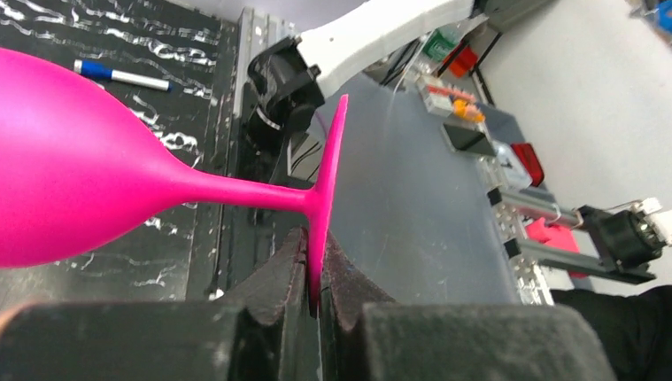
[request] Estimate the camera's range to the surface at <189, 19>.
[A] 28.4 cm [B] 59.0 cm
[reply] B
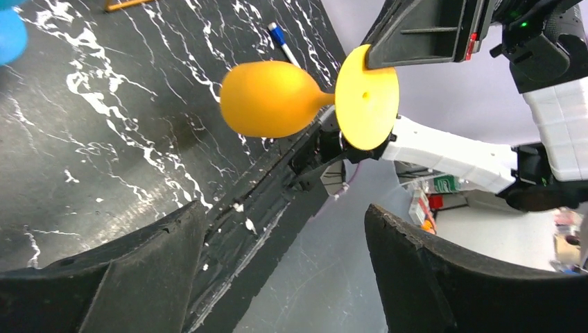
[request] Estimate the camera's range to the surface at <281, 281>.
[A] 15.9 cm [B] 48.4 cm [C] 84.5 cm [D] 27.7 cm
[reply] B
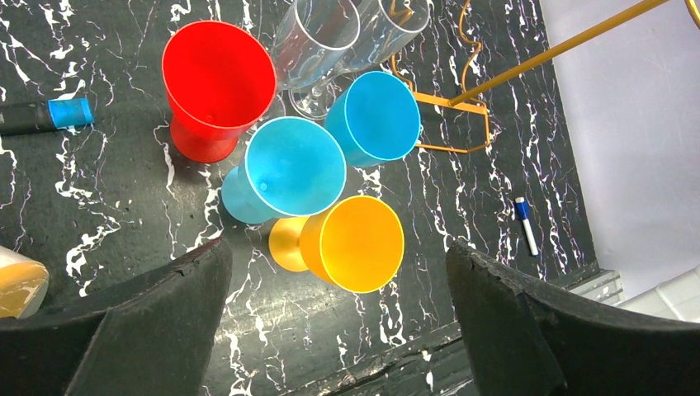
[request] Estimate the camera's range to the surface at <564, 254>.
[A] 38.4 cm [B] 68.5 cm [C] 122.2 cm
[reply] B
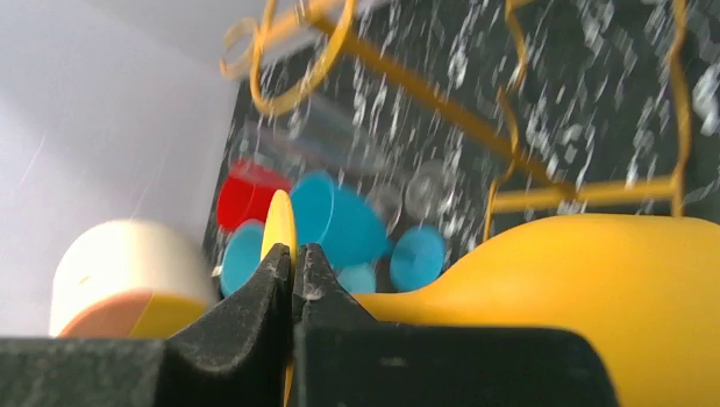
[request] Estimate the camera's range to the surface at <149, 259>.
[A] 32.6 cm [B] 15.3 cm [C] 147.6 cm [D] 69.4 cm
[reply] D
